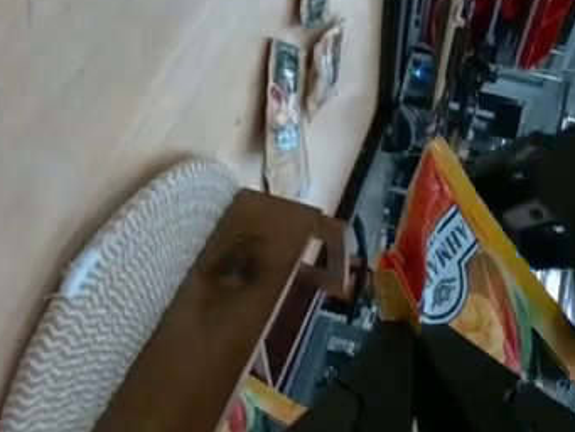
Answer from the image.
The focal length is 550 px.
How far off is point (x=521, y=37) from whoever took this picture? In m, please. Answer: 4.559m
Order point (x=107, y=235) and the orange-yellow flat tea sachet at (x=464, y=279) by distance to the camera: which is closest? Answer: the orange-yellow flat tea sachet at (x=464, y=279)
Depth estimate for point (x=442, y=43), please. In m, please. Answer: 2.366m
What's the length of the vector from point (x=103, y=64) to the orange-yellow flat tea sachet at (x=464, y=279)? In m, please. Answer: 0.139m
i need the depth for point (x=103, y=64)
In m, please. Answer: 0.191m
From the viewpoint of this shot, is point (x=424, y=277) under 0.2m away? Answer: yes
In this picture, how far from the camera is point (x=2, y=414)? In m, please. Answer: 0.188m
Calculate the distance from point (x=2, y=414) to point (x=107, y=235). In m, please. Answer: 0.067m
